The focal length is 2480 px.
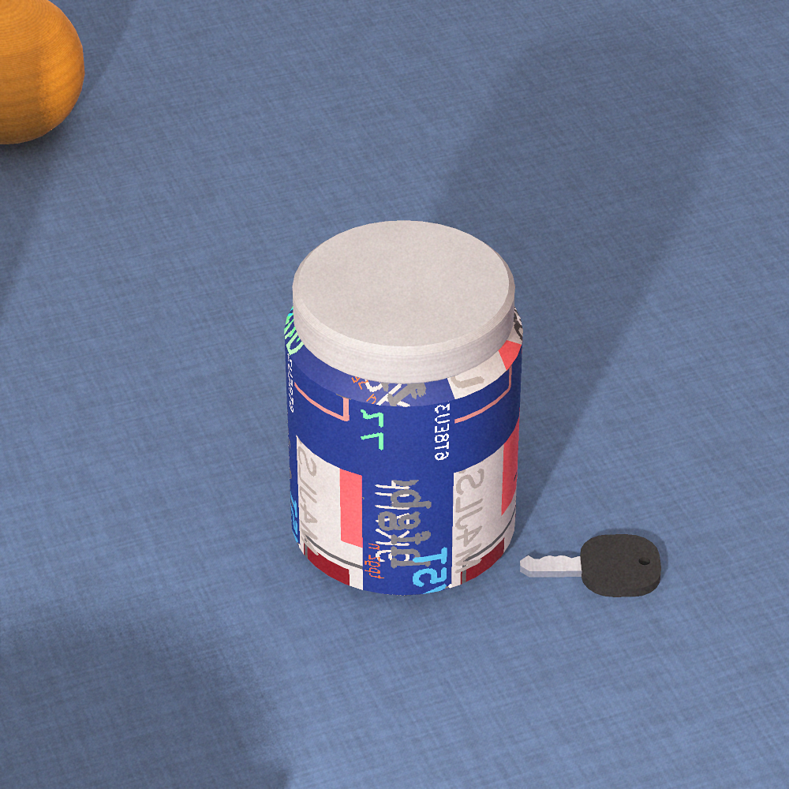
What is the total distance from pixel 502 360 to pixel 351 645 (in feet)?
0.360

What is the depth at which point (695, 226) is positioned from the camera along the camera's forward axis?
100.6cm

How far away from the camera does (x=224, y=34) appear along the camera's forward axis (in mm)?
1122

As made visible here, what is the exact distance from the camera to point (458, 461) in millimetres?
799

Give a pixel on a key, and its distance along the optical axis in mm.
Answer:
(605,566), 845 mm

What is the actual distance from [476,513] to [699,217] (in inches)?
9.54

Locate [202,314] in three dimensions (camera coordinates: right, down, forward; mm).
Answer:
(-75, -31, 961)

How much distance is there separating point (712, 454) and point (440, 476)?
0.139 m

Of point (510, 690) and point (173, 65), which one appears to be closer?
point (510, 690)

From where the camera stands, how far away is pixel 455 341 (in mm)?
773

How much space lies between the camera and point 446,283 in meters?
0.796

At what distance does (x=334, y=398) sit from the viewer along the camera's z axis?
0.786 m

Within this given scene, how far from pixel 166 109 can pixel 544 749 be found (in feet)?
1.314

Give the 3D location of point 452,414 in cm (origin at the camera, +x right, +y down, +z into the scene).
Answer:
(1.8, 0.6, 78.5)

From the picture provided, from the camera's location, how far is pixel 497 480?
2.689 ft

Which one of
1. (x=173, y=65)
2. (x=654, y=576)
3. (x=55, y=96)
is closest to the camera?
(x=654, y=576)

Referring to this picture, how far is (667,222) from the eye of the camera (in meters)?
1.008

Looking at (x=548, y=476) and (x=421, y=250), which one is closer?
(x=421, y=250)
